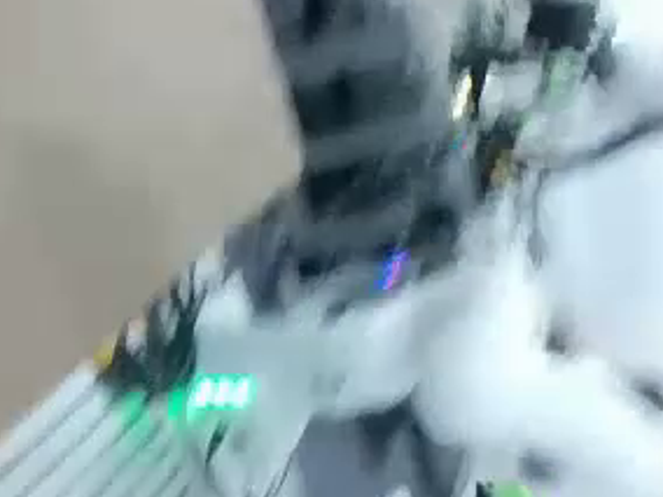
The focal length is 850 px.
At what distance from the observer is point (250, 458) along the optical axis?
3.197ft

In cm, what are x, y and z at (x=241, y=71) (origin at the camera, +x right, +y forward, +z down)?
(-10.9, 104.2, -22.3)

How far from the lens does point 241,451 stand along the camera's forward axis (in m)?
0.965

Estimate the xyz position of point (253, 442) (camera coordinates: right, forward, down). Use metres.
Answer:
(-0.087, 0.956, 0.223)

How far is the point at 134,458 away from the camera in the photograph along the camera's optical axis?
34.12 inches

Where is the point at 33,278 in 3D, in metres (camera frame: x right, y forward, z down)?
(-0.244, 0.666, 0.024)

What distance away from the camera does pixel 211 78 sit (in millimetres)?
1002

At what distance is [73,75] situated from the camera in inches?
30.22

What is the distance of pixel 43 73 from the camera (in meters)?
0.717

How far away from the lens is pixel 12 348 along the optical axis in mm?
623

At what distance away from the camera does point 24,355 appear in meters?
0.636

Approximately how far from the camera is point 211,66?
3.292ft
